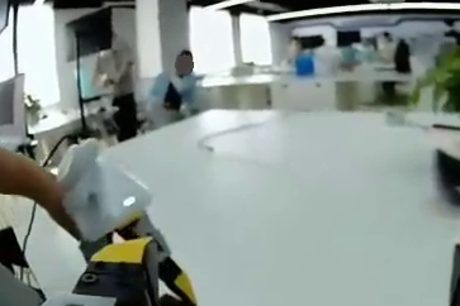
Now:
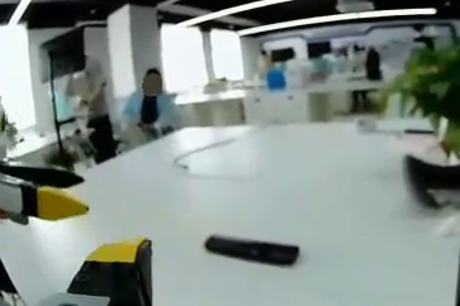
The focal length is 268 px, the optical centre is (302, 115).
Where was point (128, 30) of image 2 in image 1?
[156, 12]
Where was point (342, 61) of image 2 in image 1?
[371, 51]
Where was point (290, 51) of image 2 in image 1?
[320, 38]
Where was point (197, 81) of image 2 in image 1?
[224, 64]
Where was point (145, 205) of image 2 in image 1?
[166, 185]
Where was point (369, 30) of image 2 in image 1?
[399, 22]
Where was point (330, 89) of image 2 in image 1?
[358, 78]
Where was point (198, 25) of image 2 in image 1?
[227, 9]
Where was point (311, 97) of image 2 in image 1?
[338, 86]
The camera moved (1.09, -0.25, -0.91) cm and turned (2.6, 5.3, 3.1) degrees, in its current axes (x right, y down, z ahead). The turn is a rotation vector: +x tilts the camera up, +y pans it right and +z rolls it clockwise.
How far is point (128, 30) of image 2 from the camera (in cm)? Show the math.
Match in image 1: (156, 12)
Lens distortion: too large to triangulate
Depth by eye ≈ 295.8 cm
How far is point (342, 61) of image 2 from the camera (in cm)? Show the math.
Match in image 1: (371, 51)
Lens distortion: small
Corrected for the turn = (371, 51) rotated by (-2.6, -5.3, -3.1) degrees = (341, 62)
Disparity in x = 341 − 342 = -1 px, too small to triangulate
Depth by eye ≈ 372.8 cm
